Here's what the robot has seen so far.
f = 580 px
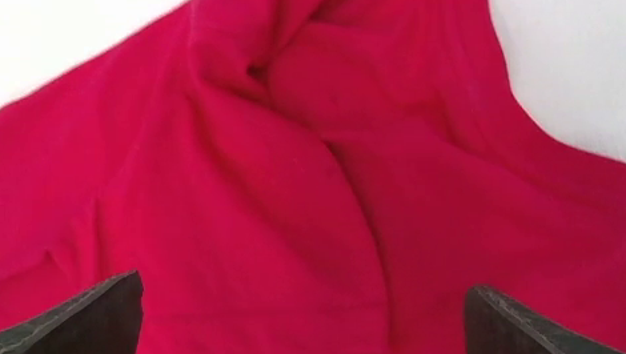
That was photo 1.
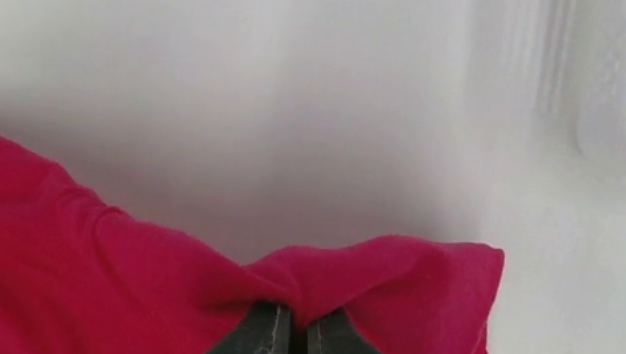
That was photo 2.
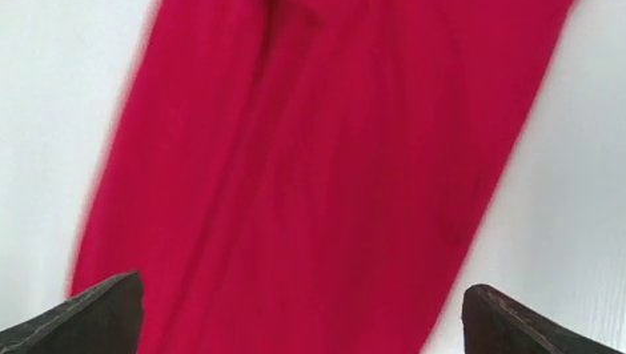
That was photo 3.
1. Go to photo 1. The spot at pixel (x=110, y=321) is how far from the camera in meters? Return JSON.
{"answer_m": 0.126}
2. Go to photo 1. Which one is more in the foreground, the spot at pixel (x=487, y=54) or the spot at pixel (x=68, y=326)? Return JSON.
{"answer": "spot at pixel (x=68, y=326)"}
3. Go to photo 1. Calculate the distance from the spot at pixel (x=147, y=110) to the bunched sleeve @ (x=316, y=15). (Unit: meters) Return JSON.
{"answer_m": 0.102}
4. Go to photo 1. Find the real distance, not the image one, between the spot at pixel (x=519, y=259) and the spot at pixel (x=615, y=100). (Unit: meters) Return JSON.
{"answer_m": 0.077}
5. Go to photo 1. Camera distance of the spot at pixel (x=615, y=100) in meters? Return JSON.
{"answer_m": 0.241}
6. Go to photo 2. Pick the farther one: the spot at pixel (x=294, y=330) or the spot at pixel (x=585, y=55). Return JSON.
{"answer": "spot at pixel (x=585, y=55)"}
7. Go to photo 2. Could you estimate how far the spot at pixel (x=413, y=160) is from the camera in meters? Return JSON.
{"answer_m": 0.312}
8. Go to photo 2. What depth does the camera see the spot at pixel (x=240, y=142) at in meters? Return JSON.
{"answer_m": 0.307}
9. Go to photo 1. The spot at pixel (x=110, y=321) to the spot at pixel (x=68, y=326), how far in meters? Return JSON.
{"answer_m": 0.022}
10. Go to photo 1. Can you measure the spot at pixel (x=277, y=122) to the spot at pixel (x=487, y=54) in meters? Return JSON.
{"answer_m": 0.097}
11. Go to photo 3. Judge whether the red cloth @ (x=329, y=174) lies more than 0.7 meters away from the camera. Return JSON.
{"answer": false}
